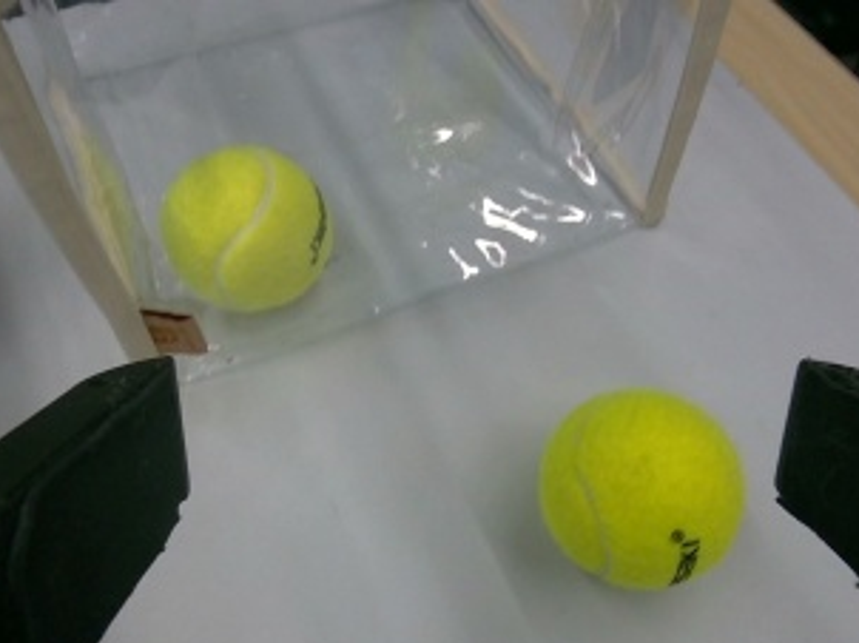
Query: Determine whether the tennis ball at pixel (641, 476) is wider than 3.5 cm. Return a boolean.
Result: true
